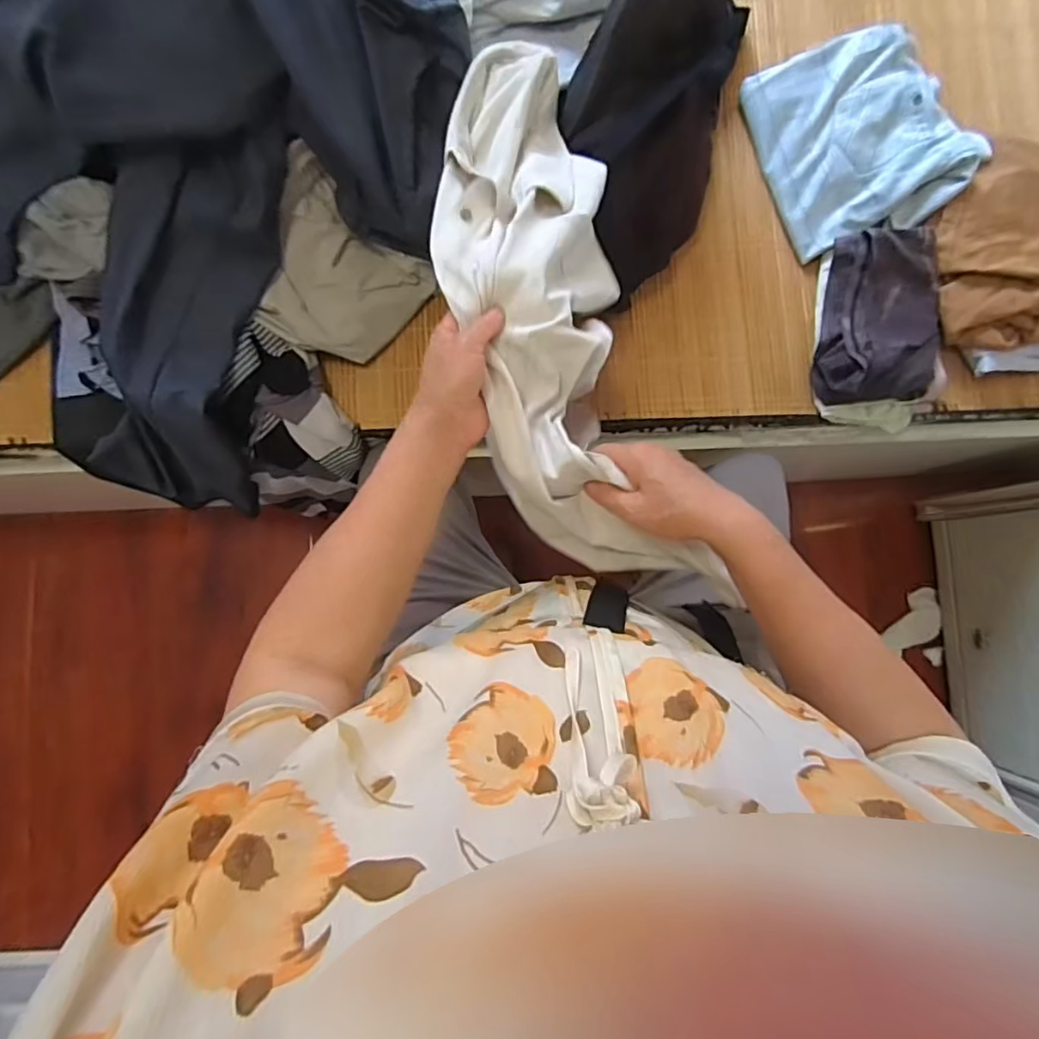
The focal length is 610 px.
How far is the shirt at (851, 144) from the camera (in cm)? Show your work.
Edges: (783, 226), (989, 140)
True span ≈ 27.3 cm
Apparent span = √((989 - 783)² + (226 - 140)²) = 223 px
Distance = focal length × true span / apparent span = 610 × 27.3 / 223 = 74.7 cm
